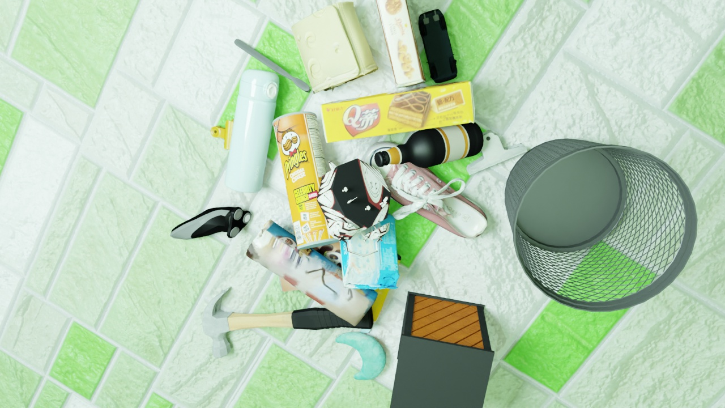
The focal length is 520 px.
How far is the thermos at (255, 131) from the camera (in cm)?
88.9
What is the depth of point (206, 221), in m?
0.92
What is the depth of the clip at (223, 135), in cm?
92.4
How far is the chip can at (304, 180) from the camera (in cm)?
85.8
